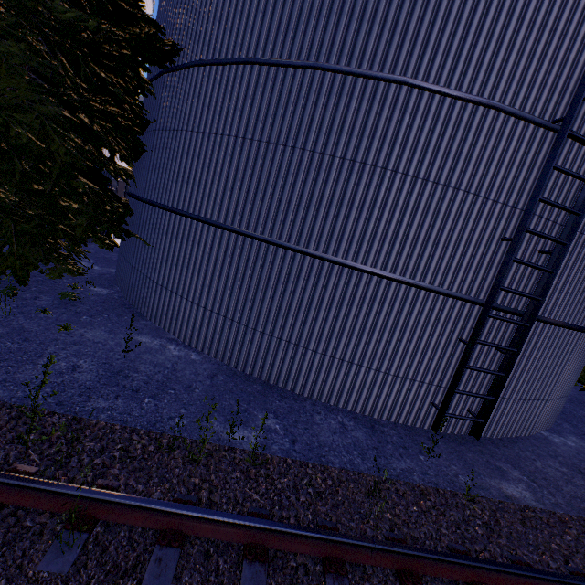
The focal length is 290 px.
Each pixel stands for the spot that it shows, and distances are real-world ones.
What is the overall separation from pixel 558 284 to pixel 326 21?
6.46m

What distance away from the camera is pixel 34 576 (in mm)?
2164

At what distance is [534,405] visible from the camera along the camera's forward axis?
672cm

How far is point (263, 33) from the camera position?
5379 millimetres

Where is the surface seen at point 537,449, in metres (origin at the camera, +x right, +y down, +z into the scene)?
(5.45, 3.50, 6.52)

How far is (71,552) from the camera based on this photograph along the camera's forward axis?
2340 millimetres

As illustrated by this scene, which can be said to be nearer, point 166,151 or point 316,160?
point 316,160

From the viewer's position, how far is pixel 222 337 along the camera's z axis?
629 cm

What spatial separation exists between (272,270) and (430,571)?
4.64m

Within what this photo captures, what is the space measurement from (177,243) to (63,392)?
3650mm

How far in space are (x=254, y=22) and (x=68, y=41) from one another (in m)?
3.68

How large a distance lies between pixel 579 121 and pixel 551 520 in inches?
250

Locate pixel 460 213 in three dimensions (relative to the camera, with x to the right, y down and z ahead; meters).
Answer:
(2.92, -1.37, 5.09)

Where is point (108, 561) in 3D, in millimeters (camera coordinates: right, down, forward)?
(-1489, 2177, 2365)

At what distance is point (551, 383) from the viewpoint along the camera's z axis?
6.71 metres

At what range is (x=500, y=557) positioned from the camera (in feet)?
11.2

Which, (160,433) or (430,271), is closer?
(160,433)

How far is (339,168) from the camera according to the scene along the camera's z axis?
5.20 m

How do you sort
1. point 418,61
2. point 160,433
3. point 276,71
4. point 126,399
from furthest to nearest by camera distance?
1. point 276,71
2. point 418,61
3. point 126,399
4. point 160,433

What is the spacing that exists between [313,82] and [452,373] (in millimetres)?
5998

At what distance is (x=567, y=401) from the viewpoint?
10570 millimetres

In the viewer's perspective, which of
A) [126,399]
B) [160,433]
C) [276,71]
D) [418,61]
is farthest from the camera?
[276,71]

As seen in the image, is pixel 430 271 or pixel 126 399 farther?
pixel 430 271
